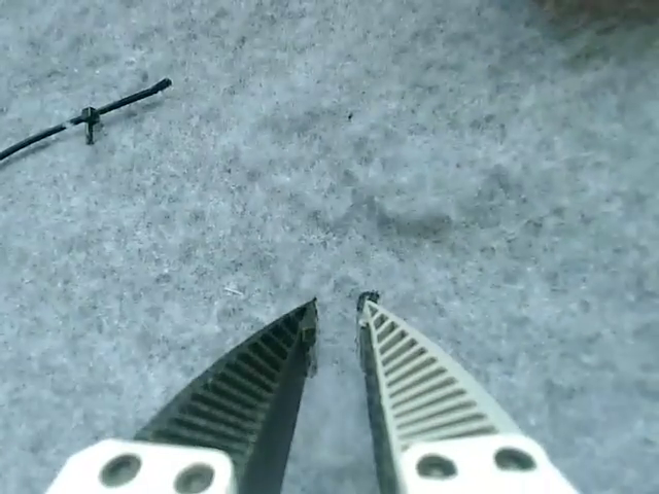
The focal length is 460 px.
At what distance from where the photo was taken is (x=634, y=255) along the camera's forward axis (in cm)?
11.8

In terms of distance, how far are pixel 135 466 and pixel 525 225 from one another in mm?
106

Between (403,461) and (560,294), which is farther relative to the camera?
(560,294)

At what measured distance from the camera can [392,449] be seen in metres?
0.080

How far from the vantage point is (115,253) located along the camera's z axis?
16.2cm

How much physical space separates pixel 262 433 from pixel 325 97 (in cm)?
10.1

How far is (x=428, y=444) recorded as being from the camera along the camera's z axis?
7.7cm

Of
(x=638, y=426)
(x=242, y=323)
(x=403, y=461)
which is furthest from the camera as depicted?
(x=242, y=323)

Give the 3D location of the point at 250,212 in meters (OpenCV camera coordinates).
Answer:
(-0.025, -0.011, 0.149)

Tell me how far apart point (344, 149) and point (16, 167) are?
13.0cm

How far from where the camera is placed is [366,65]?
0.143 meters

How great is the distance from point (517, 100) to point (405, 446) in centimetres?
9.8

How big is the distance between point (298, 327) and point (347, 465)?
45 mm

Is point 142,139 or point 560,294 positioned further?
point 142,139

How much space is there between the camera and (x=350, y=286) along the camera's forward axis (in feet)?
0.451

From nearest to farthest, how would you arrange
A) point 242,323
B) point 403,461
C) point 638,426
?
point 403,461, point 638,426, point 242,323

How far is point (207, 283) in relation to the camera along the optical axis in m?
0.151

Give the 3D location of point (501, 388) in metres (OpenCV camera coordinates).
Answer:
(0.046, 0.037, 0.123)

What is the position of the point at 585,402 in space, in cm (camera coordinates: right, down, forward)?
(6.5, 3.9, 11.8)

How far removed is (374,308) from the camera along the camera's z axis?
12.5 centimetres

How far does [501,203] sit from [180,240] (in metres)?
0.101

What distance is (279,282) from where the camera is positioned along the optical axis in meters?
0.144

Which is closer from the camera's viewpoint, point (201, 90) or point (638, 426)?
point (638, 426)
